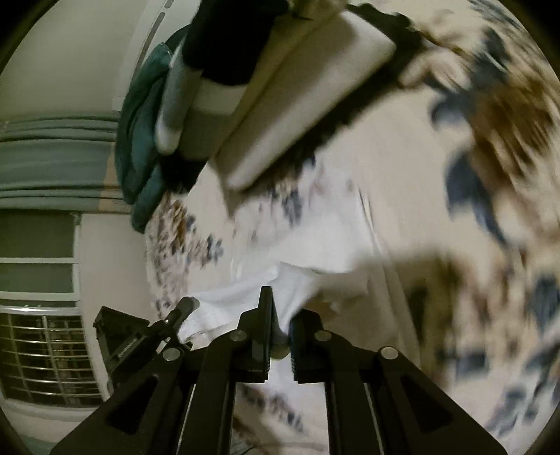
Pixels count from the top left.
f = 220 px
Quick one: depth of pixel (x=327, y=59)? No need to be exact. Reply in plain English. I'd say 0.14 meters.
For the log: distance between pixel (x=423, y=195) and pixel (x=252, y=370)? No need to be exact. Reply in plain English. Straight line: 0.17 meters.
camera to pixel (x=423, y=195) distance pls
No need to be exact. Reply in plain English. It's about 0.15 meters away.
